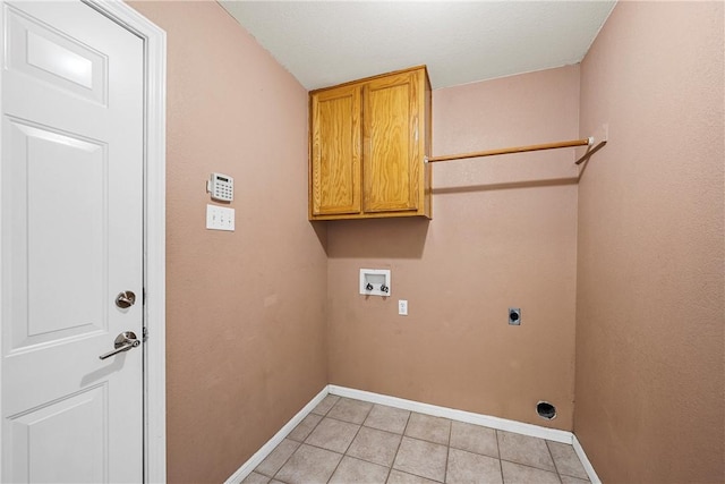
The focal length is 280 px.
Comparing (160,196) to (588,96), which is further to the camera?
(588,96)

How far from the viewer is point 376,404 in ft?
7.48

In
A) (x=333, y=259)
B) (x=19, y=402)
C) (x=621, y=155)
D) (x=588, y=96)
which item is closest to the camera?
(x=19, y=402)

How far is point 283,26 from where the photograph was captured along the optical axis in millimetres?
1551

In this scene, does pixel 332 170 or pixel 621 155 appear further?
pixel 332 170

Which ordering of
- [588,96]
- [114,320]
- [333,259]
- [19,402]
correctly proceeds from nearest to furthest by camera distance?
[19,402] → [114,320] → [588,96] → [333,259]

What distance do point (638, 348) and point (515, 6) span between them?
168 cm

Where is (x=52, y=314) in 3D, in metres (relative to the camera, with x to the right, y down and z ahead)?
(-0.97, 0.23, 0.88)

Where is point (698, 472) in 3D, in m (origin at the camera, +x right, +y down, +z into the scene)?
(1.03, 0.70, 0.85)

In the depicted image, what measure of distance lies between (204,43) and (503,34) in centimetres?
160

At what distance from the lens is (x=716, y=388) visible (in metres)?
0.79

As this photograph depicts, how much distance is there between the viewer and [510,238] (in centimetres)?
196

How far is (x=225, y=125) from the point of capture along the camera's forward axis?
4.76 feet

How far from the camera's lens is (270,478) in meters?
1.54

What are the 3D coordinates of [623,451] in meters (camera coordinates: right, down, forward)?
(1.16, 0.93, 1.24)

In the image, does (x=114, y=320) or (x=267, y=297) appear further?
(x=267, y=297)

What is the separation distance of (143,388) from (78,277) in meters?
0.50

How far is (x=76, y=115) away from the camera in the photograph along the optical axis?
0.92 metres

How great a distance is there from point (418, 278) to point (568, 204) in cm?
112

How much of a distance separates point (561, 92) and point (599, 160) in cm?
66

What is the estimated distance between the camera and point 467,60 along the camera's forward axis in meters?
1.82

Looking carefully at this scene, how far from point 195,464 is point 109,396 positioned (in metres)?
0.56

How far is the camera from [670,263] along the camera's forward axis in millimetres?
982
